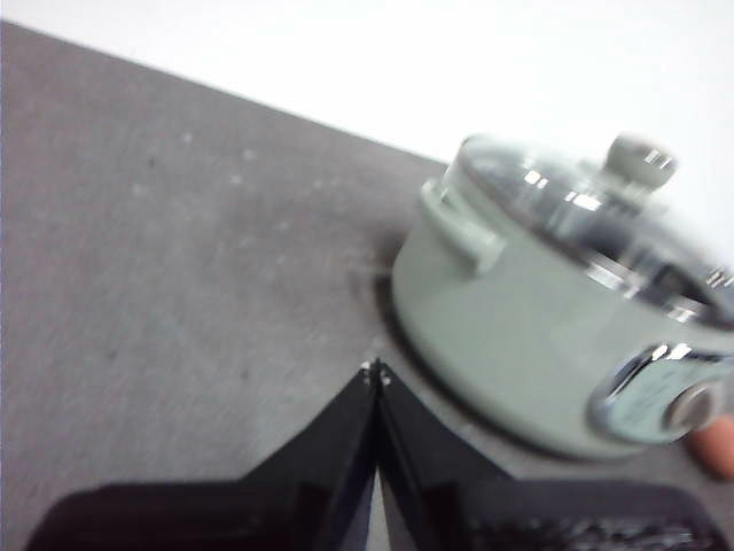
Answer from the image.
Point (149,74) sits 0.666 metres from the camera.
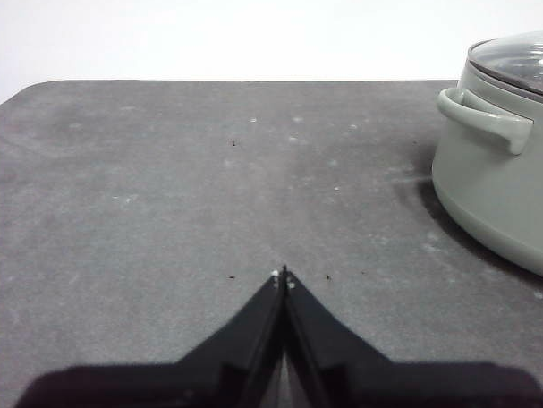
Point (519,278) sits 0.311 metres from the camera.
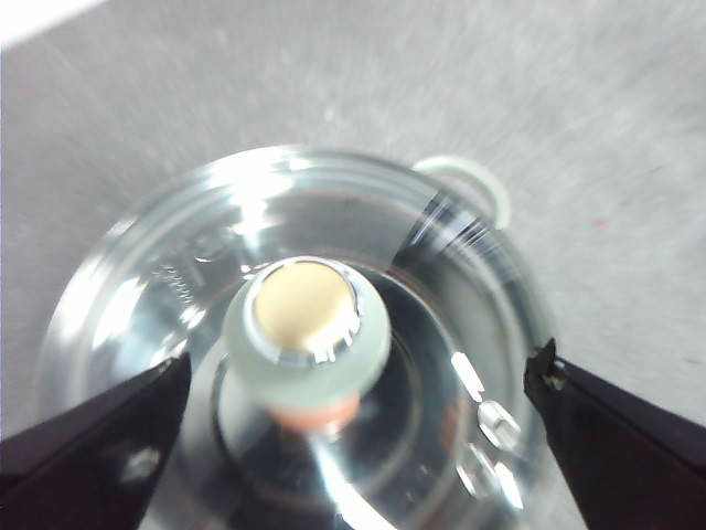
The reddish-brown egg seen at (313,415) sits 0.208 metres from the camera.
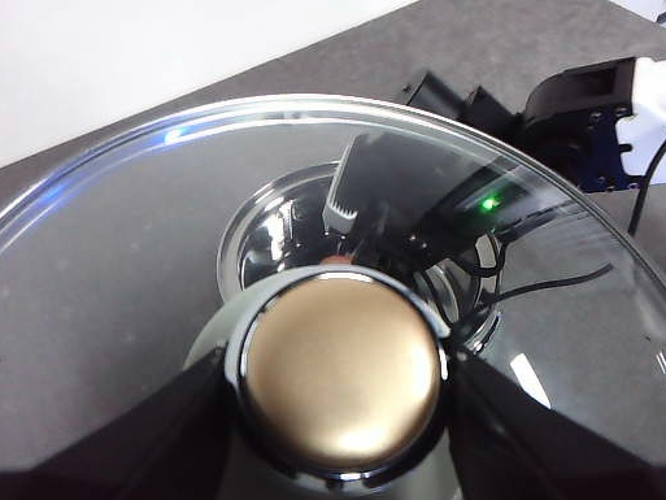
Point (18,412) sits 0.181 metres from the camera.
